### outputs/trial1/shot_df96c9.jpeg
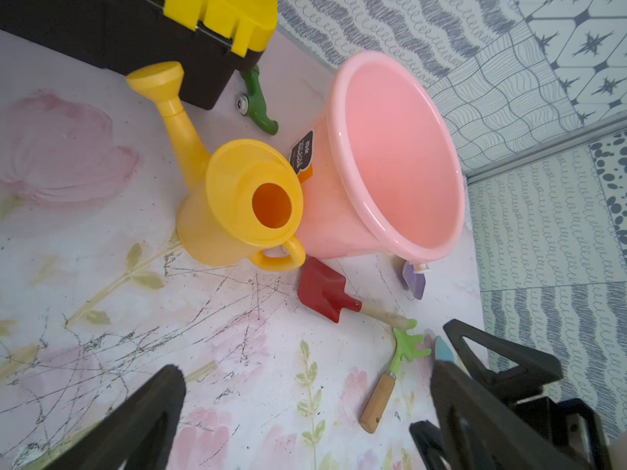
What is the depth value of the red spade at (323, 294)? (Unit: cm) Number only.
39.1

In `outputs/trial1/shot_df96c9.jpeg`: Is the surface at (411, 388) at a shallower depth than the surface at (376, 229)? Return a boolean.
False

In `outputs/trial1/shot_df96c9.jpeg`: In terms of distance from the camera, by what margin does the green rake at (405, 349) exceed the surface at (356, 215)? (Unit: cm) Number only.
23.6

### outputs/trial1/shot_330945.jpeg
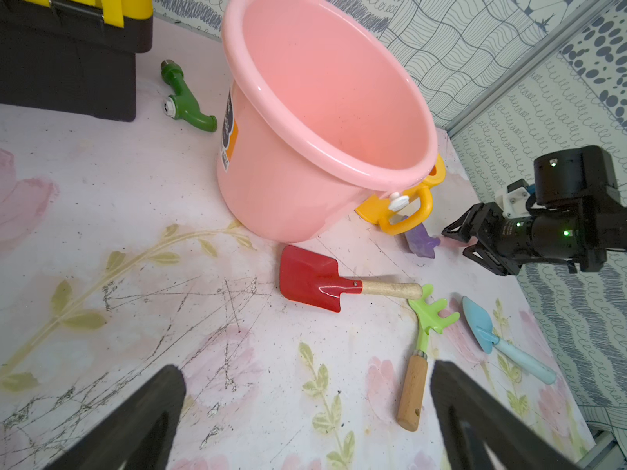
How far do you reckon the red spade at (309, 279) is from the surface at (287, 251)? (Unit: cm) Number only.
4.5

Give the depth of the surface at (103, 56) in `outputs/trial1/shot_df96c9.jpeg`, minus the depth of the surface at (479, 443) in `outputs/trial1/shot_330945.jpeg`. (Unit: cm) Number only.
18.2

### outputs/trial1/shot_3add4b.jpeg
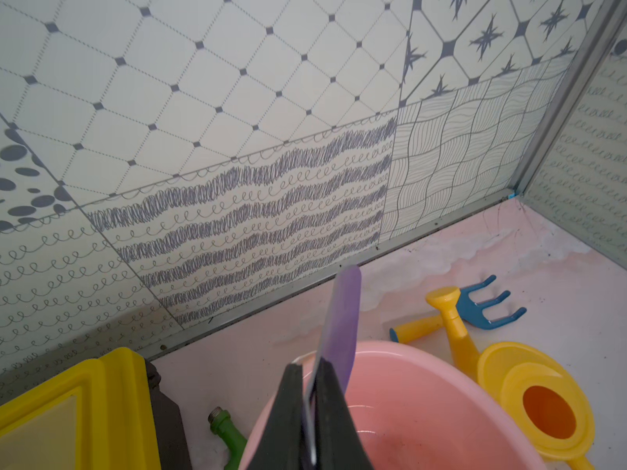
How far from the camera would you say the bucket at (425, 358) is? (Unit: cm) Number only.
22.7

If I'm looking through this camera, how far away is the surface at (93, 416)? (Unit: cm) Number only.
21.8

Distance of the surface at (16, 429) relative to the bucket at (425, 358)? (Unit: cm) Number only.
34.5

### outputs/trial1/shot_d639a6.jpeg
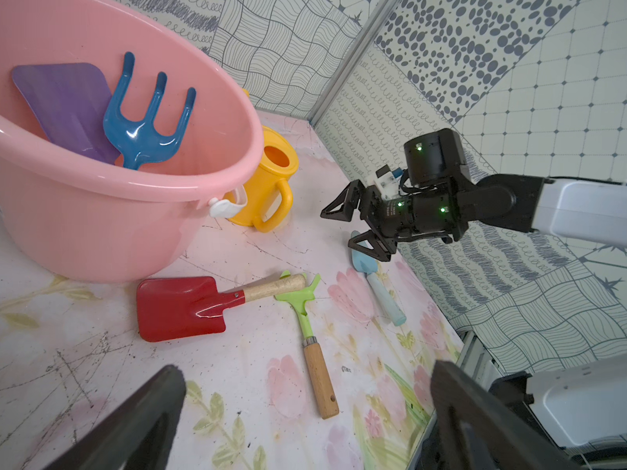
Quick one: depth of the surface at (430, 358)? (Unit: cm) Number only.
51.4

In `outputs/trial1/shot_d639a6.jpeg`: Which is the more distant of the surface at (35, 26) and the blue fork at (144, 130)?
blue fork at (144, 130)

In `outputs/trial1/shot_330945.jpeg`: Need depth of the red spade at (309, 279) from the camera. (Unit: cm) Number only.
33.5

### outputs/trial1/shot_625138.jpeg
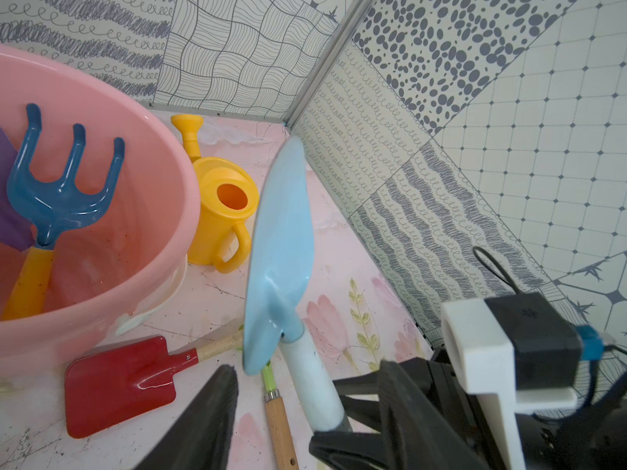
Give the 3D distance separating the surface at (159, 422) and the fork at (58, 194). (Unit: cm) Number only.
23.4

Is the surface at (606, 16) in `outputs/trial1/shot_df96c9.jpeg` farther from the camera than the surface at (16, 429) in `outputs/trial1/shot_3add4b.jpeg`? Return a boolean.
True

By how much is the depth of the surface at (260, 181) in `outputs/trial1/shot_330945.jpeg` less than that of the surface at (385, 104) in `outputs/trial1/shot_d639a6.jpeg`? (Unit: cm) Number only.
49.4

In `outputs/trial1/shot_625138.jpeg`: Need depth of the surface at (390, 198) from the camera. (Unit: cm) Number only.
68.6

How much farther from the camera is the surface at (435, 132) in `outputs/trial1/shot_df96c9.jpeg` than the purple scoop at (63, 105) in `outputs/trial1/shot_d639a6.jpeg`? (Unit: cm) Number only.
10.6

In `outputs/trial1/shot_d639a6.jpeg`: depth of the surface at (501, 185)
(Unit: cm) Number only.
30.3

